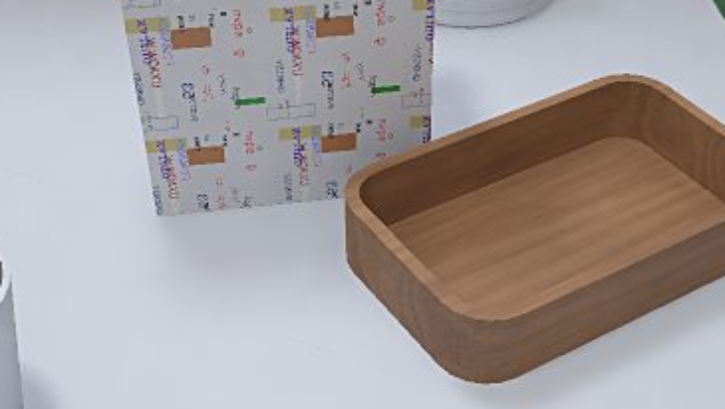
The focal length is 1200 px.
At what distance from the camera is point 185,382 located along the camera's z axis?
0.595m

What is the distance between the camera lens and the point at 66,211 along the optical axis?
0.702 m

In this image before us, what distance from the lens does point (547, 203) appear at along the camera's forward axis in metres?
0.697

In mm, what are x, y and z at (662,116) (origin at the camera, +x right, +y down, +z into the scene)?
(179, -53, 719)

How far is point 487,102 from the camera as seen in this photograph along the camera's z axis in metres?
0.785

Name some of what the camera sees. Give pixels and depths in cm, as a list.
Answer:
- tray (557, 223): 68.3 cm

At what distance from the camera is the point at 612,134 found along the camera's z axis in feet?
2.447

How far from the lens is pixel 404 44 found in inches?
25.58

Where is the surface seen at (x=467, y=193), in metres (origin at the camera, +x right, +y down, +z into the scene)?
(0.062, -0.006, 0.705)

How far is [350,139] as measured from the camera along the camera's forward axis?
68.3cm

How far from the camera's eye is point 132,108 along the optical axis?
0.783 metres
